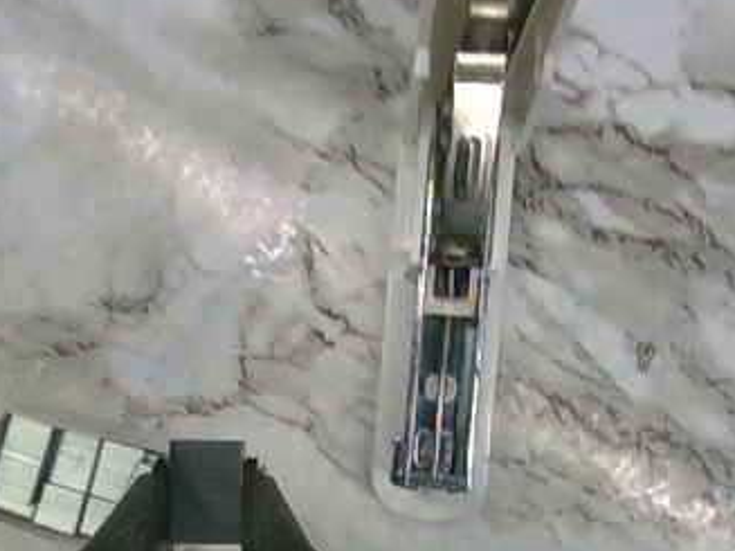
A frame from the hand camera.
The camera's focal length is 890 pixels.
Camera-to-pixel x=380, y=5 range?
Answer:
The camera is 0.250 m from pixel x=380, y=5.
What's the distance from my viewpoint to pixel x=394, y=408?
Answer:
Depth: 0.232 m.
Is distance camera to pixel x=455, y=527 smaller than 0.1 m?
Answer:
No.
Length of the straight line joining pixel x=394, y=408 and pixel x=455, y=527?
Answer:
0.036 m
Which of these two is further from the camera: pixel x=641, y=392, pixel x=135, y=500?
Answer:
Pixel x=641, y=392 lies farther out.
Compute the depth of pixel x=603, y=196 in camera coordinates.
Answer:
About 0.246 m.
